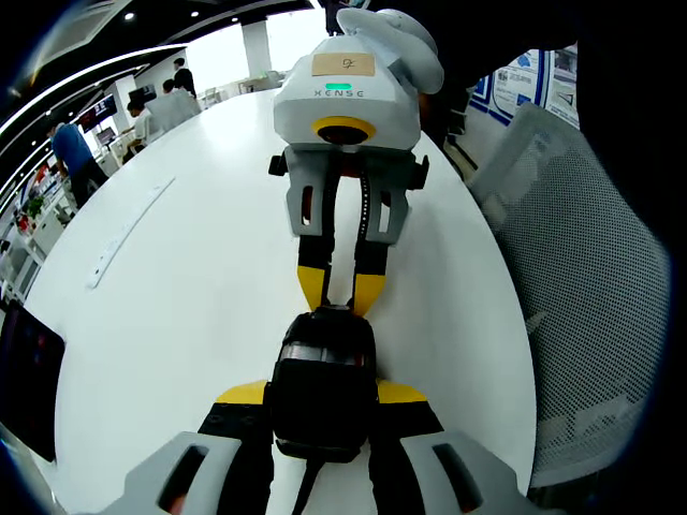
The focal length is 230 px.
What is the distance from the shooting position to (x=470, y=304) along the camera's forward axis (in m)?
0.192

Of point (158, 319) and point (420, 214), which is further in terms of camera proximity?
point (420, 214)

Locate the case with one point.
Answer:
(322, 385)

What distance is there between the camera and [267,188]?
31.6cm

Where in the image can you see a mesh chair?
(580, 280)

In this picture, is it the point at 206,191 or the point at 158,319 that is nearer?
the point at 158,319

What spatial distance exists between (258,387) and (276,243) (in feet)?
0.582

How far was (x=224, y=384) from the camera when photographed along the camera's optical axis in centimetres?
15.4

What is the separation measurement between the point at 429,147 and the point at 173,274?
0.533 meters

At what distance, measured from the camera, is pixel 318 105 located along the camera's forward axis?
0.244ft

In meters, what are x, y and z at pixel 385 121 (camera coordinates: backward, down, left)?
(-0.081, -0.065, -0.023)

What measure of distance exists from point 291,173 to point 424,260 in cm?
15.9

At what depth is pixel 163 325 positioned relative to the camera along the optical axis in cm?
18.4

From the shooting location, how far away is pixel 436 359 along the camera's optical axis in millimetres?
163

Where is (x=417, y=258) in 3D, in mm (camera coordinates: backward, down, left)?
(-227, -14, -89)

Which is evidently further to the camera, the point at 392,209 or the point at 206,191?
the point at 206,191

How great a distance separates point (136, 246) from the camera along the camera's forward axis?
262 millimetres

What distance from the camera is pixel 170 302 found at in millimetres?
201

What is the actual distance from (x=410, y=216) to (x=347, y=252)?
0.103 meters
